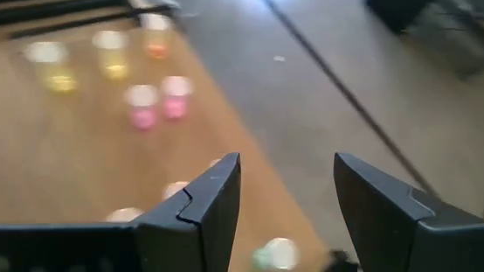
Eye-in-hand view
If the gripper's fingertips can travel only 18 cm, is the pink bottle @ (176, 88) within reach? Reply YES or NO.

NO

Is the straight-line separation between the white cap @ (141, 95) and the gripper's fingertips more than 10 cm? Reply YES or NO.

YES

